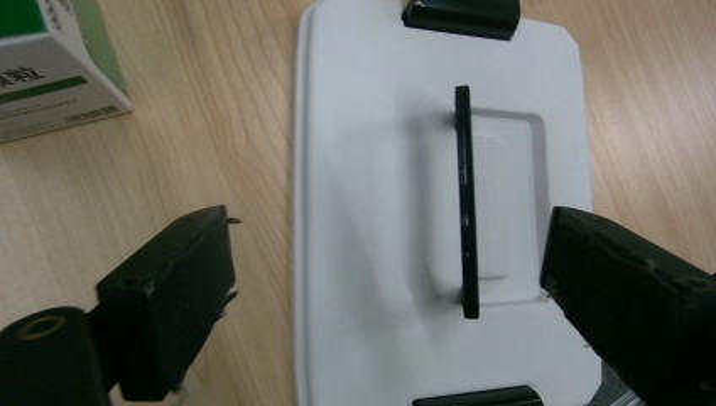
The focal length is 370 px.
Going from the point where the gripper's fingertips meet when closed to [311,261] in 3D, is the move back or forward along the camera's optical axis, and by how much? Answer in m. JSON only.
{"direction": "forward", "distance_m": 0.066}

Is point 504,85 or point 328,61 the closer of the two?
point 328,61

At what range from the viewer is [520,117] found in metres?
0.218

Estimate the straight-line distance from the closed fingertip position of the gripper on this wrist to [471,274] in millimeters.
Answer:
72

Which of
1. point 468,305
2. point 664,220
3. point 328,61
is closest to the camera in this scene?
point 468,305

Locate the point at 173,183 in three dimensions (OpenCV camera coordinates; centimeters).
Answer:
(-9.7, -1.0, 19.2)

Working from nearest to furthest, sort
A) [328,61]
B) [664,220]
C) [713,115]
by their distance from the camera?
[328,61] < [664,220] < [713,115]

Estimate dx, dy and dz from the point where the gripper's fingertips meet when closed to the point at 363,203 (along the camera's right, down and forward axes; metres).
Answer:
(-0.005, -0.006, 0.074)

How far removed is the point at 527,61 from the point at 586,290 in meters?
0.184

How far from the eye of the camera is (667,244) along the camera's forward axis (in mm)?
269

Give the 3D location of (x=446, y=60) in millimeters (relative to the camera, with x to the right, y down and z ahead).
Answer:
(50, -80, 206)

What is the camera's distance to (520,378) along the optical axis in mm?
201

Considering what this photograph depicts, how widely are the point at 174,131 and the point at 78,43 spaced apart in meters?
0.060

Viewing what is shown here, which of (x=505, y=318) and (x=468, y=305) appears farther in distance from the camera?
(x=505, y=318)

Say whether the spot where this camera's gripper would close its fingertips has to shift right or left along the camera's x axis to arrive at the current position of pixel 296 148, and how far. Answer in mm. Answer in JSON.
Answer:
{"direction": "left", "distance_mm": 41}

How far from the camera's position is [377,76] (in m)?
0.195

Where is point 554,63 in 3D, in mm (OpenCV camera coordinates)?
(122, -86, 225)

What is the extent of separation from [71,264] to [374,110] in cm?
16.8

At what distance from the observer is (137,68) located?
0.193m

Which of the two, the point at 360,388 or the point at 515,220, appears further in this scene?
the point at 515,220

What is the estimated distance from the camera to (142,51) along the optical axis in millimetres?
194

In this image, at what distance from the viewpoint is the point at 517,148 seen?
0.714ft

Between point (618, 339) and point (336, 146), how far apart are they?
142 mm

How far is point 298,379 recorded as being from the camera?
7.20 inches

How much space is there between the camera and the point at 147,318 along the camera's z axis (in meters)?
0.061

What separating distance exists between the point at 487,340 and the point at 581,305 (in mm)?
131

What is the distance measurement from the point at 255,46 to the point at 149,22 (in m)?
0.056
